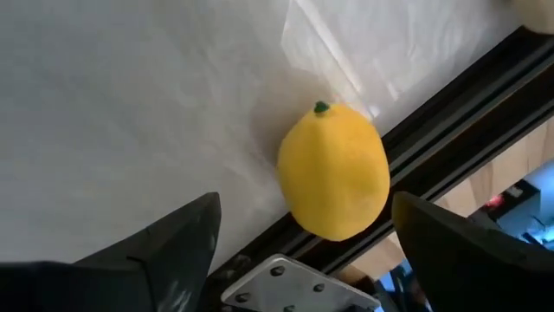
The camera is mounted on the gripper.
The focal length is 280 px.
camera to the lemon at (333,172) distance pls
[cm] The depth is 10.1 cm.
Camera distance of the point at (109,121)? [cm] Roughly 10.2 cm.
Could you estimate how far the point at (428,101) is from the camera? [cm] The camera is 15.1 cm from the point at (428,101).
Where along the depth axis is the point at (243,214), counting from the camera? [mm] Approximately 153 mm.
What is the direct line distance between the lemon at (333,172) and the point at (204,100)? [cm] They're about 5.6 cm apart.
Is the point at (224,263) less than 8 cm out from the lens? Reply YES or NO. NO
